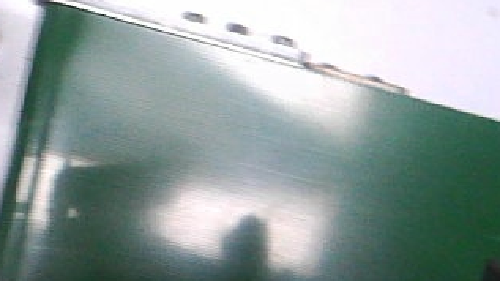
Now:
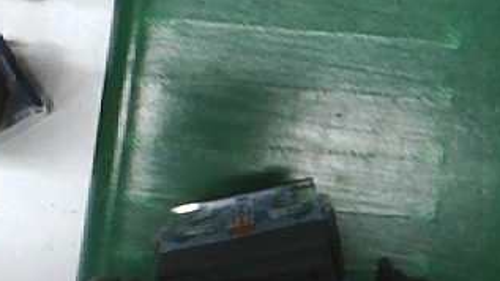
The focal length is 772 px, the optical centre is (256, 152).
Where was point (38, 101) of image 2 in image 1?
out of view
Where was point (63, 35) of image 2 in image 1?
out of view
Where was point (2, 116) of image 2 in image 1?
out of view
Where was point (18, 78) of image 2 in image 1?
out of view
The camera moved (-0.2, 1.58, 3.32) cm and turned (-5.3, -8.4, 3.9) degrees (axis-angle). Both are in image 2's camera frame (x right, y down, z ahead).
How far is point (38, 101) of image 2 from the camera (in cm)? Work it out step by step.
Same point in image 1: out of view, so can't triangulate
Estimated depth ≈ 24.9 cm
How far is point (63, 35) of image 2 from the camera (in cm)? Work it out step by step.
Same point in image 1: out of view, so can't triangulate
Estimated depth ≈ 26.2 cm
